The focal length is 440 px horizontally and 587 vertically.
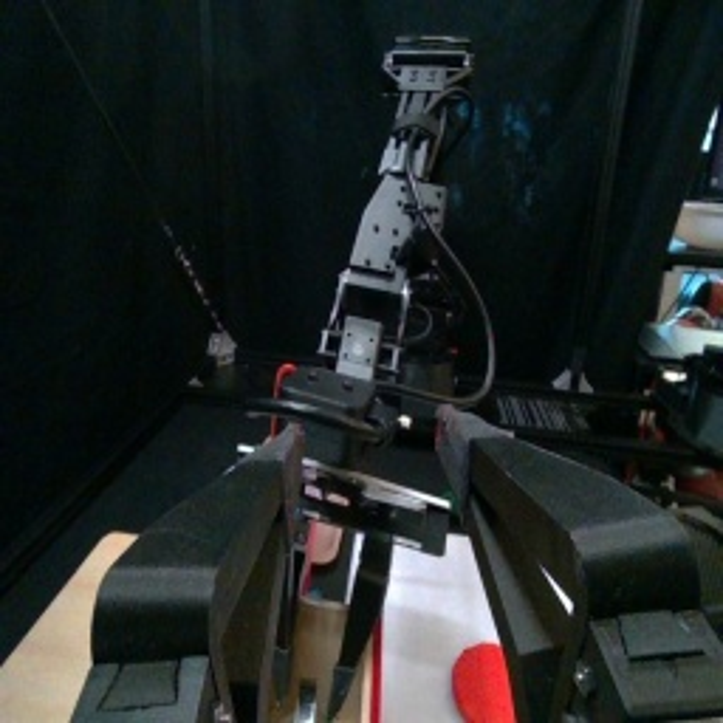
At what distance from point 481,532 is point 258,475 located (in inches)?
2.35

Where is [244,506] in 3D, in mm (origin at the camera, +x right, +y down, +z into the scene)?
(-25, 22, 93)

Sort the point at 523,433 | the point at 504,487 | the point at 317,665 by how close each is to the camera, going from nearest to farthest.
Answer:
the point at 504,487 < the point at 317,665 < the point at 523,433

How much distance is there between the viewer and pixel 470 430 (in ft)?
0.402

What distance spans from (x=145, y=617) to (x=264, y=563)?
4.6 cm

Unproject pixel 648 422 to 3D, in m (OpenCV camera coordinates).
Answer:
(0.576, 0.083, 0.887)

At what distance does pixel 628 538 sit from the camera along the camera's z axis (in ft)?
0.241

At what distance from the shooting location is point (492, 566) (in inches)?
4.43

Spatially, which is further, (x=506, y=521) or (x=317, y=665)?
(x=317, y=665)

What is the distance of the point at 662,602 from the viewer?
0.072 metres

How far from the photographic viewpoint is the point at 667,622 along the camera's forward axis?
0.233 feet

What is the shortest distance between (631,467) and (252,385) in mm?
710

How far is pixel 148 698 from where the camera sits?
66mm

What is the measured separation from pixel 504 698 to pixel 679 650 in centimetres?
32.3

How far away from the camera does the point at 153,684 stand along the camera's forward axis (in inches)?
2.67

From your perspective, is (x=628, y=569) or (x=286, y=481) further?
(x=286, y=481)

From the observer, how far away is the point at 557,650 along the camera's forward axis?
100mm

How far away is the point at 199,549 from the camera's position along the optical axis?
79 mm

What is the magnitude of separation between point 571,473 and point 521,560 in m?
0.028

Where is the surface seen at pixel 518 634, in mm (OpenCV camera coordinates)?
(36, 47, 102)

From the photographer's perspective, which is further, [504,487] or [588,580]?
[504,487]

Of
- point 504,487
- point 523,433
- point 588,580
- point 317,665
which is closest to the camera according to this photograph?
point 588,580
